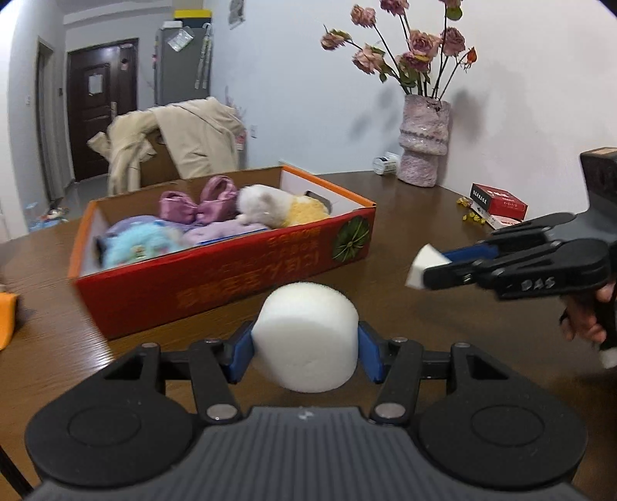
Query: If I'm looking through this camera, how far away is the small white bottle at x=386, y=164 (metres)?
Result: 0.754 m
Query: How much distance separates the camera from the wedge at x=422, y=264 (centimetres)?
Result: 22.0 cm
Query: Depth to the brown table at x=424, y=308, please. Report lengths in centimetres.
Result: 28.7 cm
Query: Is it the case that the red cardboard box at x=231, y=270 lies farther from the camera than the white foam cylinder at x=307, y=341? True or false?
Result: true
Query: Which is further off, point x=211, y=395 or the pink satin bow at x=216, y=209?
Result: the pink satin bow at x=216, y=209
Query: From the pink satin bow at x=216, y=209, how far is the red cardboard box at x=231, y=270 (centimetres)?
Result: 15.4 cm
